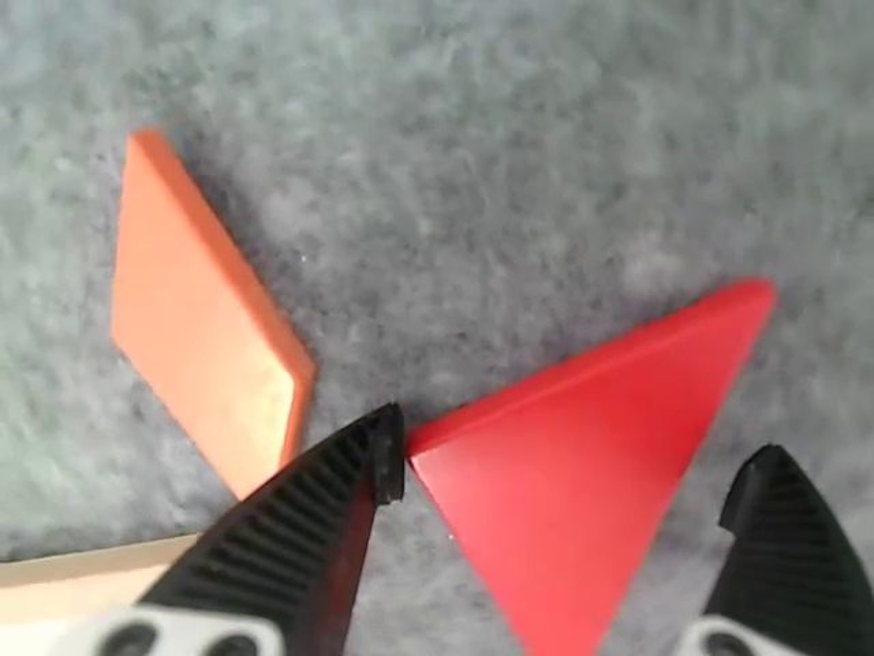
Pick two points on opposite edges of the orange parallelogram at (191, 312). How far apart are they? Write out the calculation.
True size ≈ 2.8 cm
Edge pixels: (126, 356), (252, 272)
Size in pixels = sqrt((252 - 126)^2 + (356 - 272)^2) = 151 px
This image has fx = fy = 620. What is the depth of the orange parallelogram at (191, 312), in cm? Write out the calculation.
Depth = focal length * true size / size in pixels = 620 * 2.8 / 151 = 11.5 cm
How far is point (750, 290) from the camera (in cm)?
10.4
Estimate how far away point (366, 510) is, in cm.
11.0
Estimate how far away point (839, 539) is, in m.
0.091
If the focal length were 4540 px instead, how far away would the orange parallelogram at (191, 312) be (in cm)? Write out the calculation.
Depth = focal length * true size / size in pixels = 4540 * 2.8 / 151 = 84.2 cm
